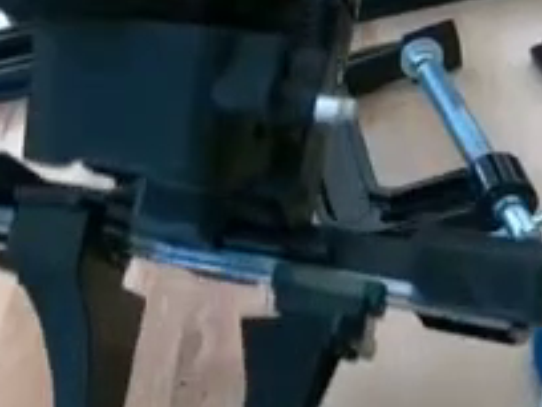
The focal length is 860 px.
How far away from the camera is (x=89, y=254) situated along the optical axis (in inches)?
9.02

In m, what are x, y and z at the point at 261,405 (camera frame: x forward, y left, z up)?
(0.215, 0.003, -0.051)

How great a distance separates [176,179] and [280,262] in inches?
1.81

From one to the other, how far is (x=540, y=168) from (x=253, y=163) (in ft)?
0.673

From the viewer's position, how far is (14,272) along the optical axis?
22.7 centimetres

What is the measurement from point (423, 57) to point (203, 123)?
26.8 centimetres

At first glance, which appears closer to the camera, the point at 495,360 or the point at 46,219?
the point at 46,219

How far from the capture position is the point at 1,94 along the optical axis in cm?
55.3

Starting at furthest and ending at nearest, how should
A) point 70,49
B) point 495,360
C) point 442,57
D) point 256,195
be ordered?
point 442,57
point 495,360
point 256,195
point 70,49

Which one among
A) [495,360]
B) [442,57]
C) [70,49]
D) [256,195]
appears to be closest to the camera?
[70,49]

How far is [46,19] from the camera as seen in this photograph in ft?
0.630

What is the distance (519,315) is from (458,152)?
194mm

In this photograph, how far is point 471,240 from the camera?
0.209m

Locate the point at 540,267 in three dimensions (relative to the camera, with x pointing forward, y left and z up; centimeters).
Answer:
(20.1, -6.0, -1.5)

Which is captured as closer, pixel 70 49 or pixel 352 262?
pixel 70 49

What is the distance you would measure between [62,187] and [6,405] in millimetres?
131

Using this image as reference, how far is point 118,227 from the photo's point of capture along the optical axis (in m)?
0.236

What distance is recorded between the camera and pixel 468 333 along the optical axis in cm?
24.9

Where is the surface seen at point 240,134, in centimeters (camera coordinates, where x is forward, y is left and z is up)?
(19.2, 0.7, 1.5)

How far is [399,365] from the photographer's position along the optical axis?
300 mm

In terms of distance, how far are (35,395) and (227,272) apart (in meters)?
0.138

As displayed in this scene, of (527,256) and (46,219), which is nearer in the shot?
(527,256)

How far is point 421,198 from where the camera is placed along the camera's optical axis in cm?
35.2
